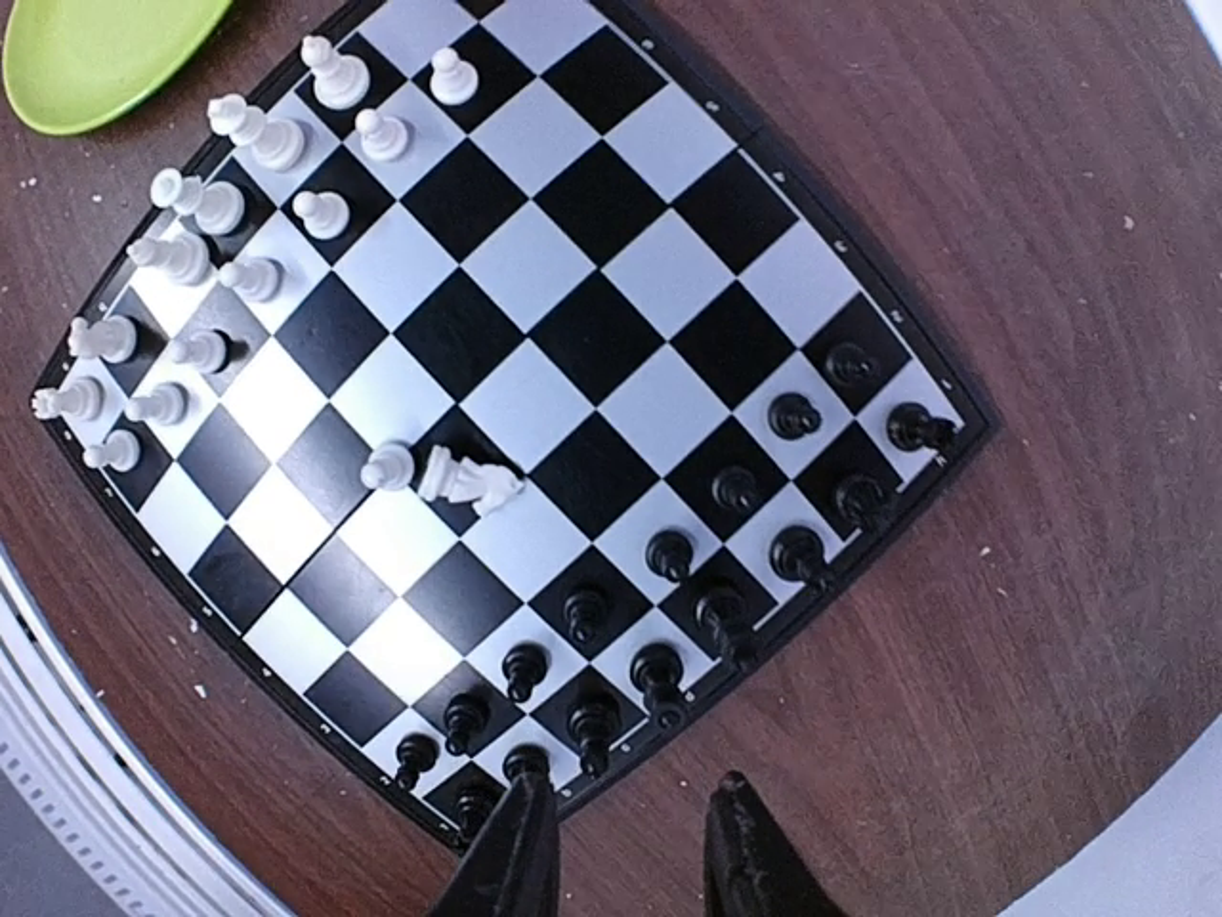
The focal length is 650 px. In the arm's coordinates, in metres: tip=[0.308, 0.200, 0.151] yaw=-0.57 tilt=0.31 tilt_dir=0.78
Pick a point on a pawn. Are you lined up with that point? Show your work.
Pawn: at (117, 453)
Spot straight below the gripper: (603, 575)
Offset right in the image ≈ -0.182 m
Offset up in the image ≈ 0.046 m
Image right, in the arm's axes = (cos(yaw), sin(yaw)) = (cos(-0.57), sin(-0.57)) = (0.842, -0.540)
Image up, in the arm's axes = (-sin(yaw), cos(yaw)) = (0.540, 0.842)
Move = offset right × image right + offset up × image up = -0.182 × (0.842, -0.540) + 0.046 × (0.540, 0.842) = (-0.128, 0.137) m
New position = tip + move = (0.308, 0.200) + (-0.128, 0.137) = (0.180, 0.337) m
Distance to move = √((-0.128)² + 0.137²) = 0.187 m
Lined up (within 0.02 m)? 0.187 ≥ 0.02, so no
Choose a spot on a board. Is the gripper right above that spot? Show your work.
Board: at (579, 295)
Spot straight below the gripper: (603, 575)
Offset right in the image ≈ -0.006 m
Offset up in the image ≈ 0.092 m
Image right, in the arm's axes = (cos(yaw), sin(yaw)) = (cos(-0.57), sin(-0.57)) = (0.842, -0.540)
Image up, in the arm's axes = (-sin(yaw), cos(yaw)) = (0.540, 0.842)
Move = offset right × image right + offset up × image up = -0.006 × (0.842, -0.540) + 0.092 × (0.540, 0.842) = (0.045, 0.081) m
New position = tip + move = (0.308, 0.200) + (0.045, 0.081) = (0.353, 0.281) m
Distance to move = √(0.045² + 0.081²) = 0.093 m
Lined up (within 0.02 m)? 0.093 ≥ 0.02, so no
